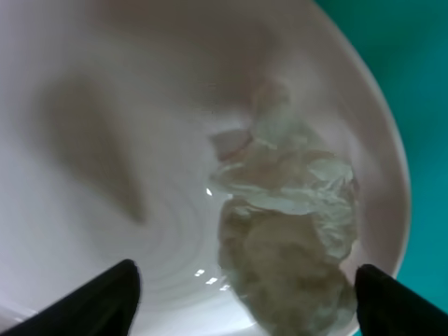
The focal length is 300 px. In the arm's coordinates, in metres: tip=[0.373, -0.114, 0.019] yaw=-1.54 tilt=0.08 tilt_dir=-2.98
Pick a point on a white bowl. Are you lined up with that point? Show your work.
White bowl: at (99, 85)
Going straight down, the gripper lands at: (245, 275)
Offset right in the image ≈ -0.041 m
Offset up in the image ≈ 0.053 m
Image right, in the arm's axes = (cos(yaw), sin(yaw)) = (cos(-1.54), sin(-1.54)) = (0.031, -1.000)
Image up, in the arm's axes = (-sin(yaw), cos(yaw)) = (1.000, 0.031)
Move = offset right * image right + offset up * image up = -0.041 * (0.031, -1.000) + 0.053 * (1.000, 0.031) = (0.052, 0.043) m
Goal = tip + move = (0.373, -0.114) + (0.052, 0.043) = (0.425, -0.071) m
Distance to move = sqrt(0.052^2 + 0.043^2) = 0.067 m
Lined up (within 0.02 m)? 0.067 >= 0.02, so no
